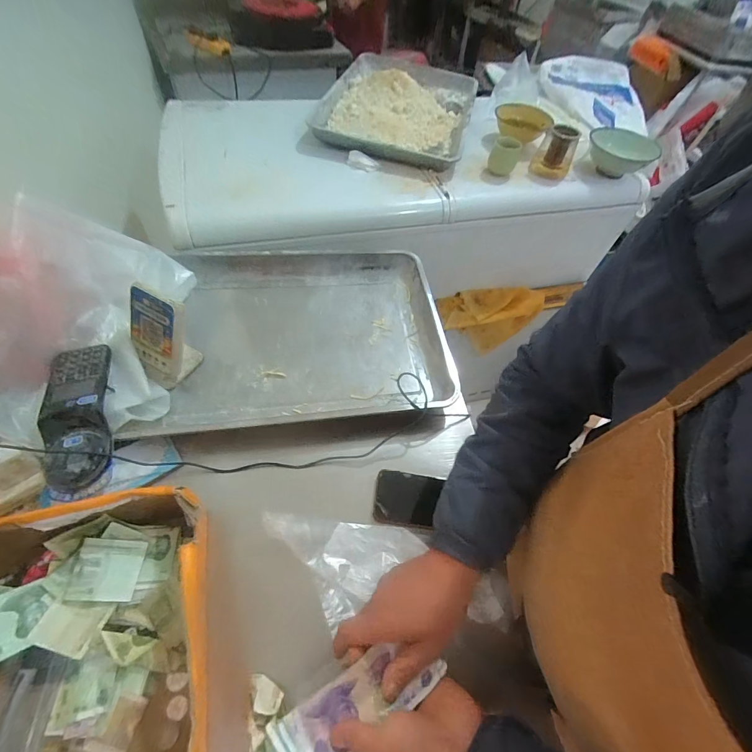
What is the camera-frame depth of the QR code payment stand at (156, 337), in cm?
58.5
